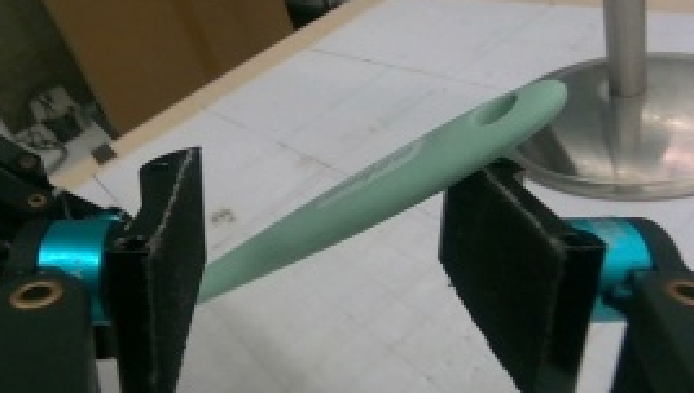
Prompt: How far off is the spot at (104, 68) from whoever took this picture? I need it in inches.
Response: Around 71.8 in.

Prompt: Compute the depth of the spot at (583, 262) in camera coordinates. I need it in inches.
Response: It's about 3.0 in away.

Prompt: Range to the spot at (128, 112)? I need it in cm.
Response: Looks like 193.2 cm.

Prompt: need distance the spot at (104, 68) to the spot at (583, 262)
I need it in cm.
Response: The distance is about 200.0 cm.

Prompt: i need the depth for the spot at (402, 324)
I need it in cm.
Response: 27.1 cm.

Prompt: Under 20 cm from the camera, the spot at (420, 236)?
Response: No.

